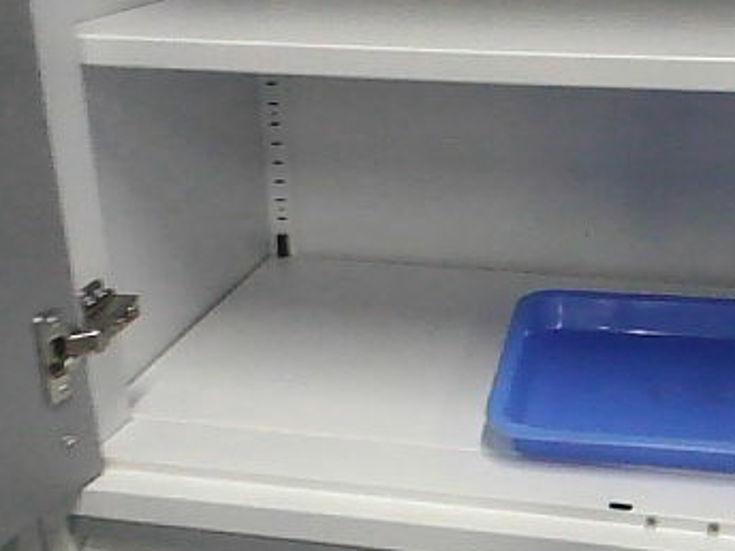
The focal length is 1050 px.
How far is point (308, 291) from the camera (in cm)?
102.1
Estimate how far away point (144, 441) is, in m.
0.770
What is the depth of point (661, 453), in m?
0.742
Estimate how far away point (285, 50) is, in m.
0.680
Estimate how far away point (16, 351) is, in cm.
64.4
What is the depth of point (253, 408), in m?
0.816
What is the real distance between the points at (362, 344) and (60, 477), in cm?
29.8
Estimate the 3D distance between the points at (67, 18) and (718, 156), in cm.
59.6
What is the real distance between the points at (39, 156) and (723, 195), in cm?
63.5
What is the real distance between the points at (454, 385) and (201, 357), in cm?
22.1
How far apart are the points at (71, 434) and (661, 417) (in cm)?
42.1
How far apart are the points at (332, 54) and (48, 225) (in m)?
0.208
